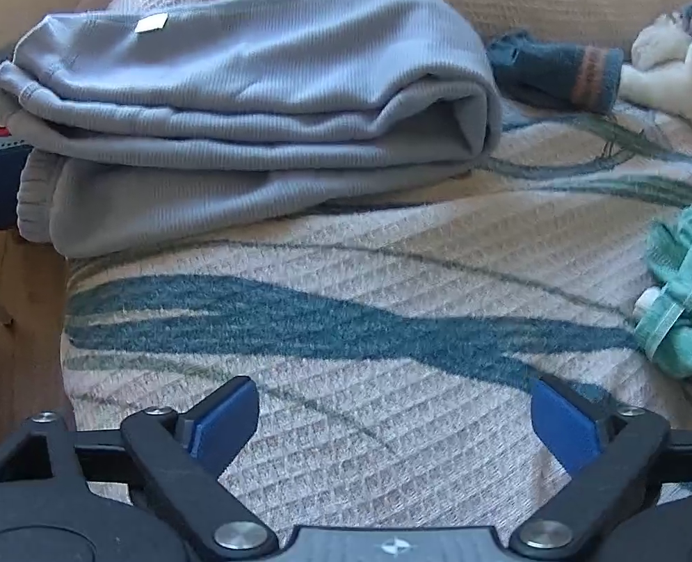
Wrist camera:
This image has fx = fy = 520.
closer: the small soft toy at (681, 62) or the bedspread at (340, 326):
the bedspread
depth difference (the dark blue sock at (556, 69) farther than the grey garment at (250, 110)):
2.3 inches
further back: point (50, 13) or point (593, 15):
point (50, 13)
